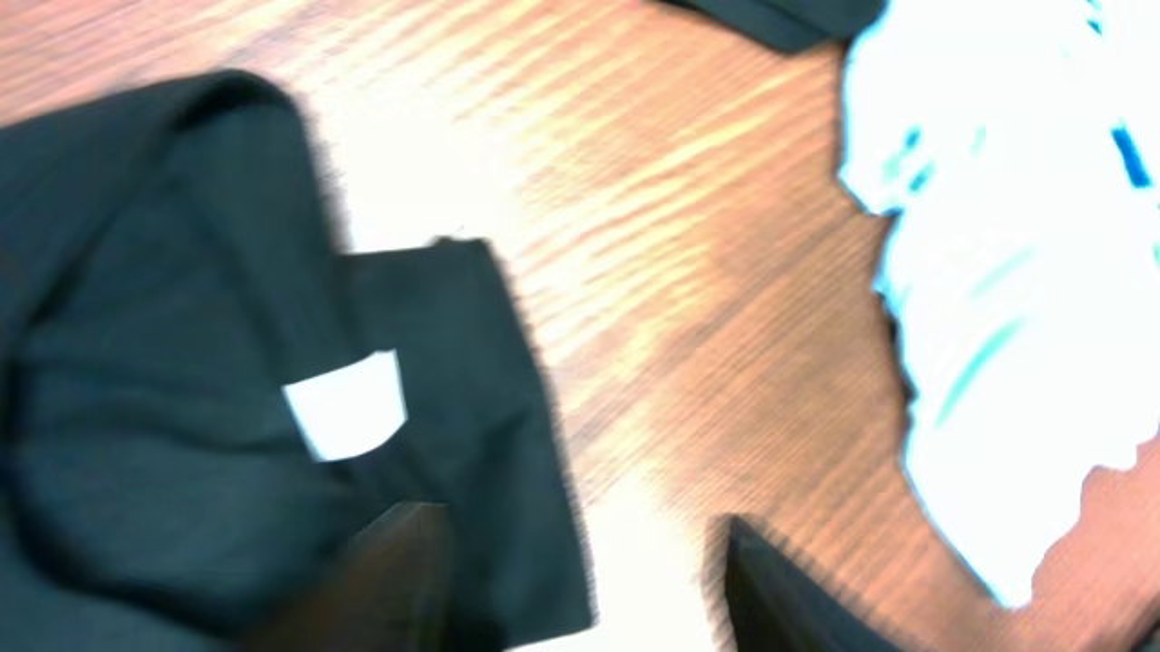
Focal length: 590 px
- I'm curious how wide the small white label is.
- 3.1 cm
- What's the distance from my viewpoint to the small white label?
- 17.8 cm
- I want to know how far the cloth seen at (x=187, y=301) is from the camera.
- 15.4 cm
